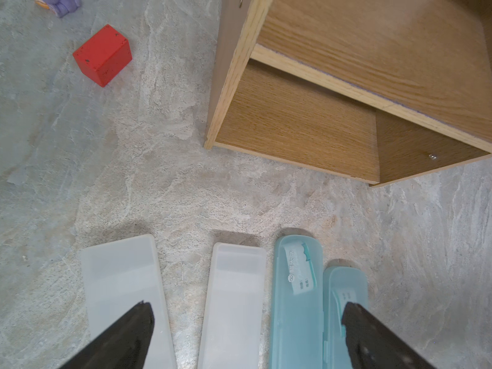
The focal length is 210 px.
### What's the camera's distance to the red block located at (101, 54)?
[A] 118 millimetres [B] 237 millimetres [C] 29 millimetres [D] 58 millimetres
B

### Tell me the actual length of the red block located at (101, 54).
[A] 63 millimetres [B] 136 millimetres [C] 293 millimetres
A

